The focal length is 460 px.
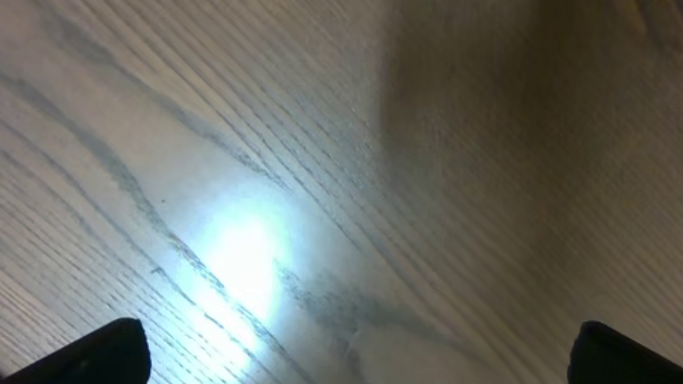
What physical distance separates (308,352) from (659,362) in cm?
21.4

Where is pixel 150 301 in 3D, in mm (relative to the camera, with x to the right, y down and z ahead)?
(-108, 62, 265)

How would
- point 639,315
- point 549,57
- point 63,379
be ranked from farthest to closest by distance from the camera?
point 639,315, point 549,57, point 63,379

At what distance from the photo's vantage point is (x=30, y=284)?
26.7 cm

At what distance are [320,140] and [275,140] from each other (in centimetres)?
2.4

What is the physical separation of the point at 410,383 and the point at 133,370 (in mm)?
203

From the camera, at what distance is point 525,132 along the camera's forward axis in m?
0.238

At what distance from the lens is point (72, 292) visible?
0.875 ft

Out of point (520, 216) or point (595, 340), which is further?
point (520, 216)

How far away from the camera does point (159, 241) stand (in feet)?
0.848

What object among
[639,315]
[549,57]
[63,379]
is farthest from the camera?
[639,315]

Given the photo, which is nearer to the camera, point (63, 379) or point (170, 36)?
point (63, 379)

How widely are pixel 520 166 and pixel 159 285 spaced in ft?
0.688

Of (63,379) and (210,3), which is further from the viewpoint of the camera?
(210,3)

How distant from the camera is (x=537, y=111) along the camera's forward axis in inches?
9.30

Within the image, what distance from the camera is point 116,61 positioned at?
0.797ft

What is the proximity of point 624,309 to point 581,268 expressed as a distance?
0.035 meters

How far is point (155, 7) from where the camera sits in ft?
0.778

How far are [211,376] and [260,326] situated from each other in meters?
0.043

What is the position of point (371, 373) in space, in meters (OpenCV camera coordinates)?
(0.018, 0.104, 0.265)

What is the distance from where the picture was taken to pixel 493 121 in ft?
0.781

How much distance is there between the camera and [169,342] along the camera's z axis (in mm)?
268

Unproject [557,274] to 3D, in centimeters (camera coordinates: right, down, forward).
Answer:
(11.9, 4.5, 25.0)
